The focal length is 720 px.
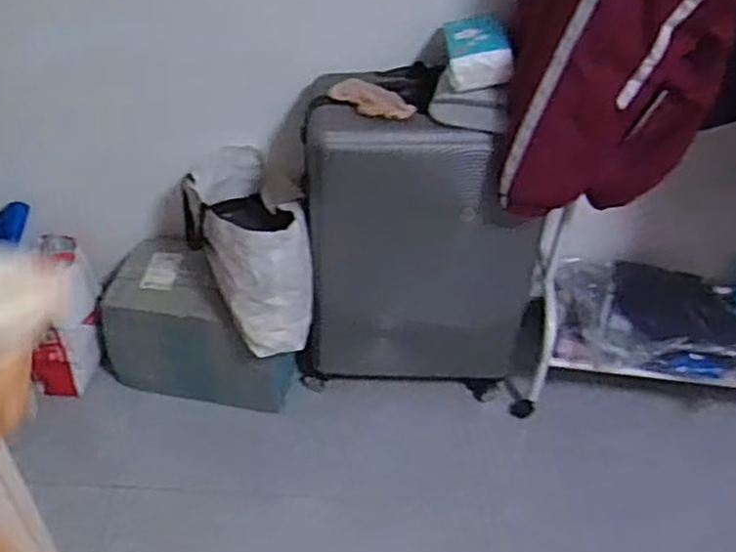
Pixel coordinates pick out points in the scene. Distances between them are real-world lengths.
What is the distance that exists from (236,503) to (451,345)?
75.7 cm

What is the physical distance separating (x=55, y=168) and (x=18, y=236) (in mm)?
211

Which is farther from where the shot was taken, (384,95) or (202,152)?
(202,152)

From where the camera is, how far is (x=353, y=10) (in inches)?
66.22

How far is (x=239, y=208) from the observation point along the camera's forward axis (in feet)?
5.671

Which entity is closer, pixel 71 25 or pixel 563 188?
pixel 563 188

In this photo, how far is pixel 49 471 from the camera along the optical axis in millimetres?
1862

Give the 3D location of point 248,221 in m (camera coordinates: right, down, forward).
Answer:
(-0.281, -0.128, 1.658)

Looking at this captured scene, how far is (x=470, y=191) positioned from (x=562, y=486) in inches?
33.97

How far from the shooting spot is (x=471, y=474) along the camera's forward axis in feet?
6.567

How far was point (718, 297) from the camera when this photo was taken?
1.900 m

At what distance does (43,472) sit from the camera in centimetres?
185.3

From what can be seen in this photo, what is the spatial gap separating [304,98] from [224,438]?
3.165 feet

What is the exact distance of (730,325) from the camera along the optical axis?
6.142ft

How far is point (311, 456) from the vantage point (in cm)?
203.0

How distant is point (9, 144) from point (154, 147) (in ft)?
1.281

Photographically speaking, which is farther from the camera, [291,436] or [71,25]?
[291,436]

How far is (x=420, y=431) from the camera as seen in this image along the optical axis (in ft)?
6.661

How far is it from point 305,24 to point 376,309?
0.736 m

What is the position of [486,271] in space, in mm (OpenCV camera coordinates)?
(273, -14, 1785)

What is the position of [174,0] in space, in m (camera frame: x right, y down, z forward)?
(-0.500, -0.715, 1.783)
